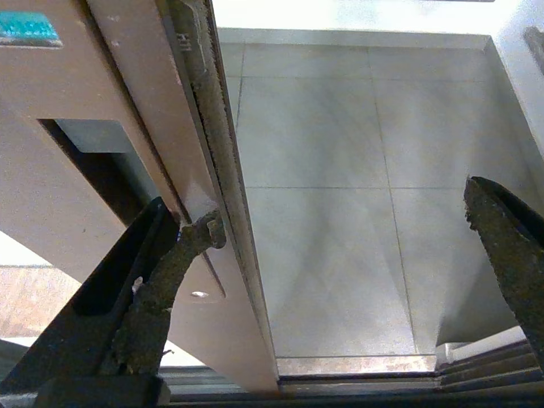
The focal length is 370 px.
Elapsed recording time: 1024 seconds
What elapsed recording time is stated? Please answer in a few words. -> 1024 seconds
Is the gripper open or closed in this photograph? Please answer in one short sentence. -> The gripper is open.
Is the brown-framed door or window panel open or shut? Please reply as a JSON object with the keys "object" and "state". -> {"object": "brown-framed panel", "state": "open"}
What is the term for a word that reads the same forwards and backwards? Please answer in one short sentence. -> Such a word is called a palindrome.
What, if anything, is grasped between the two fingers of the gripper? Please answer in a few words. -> Nothing is grasped.
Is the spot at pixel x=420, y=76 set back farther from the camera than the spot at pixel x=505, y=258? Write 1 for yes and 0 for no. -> 1
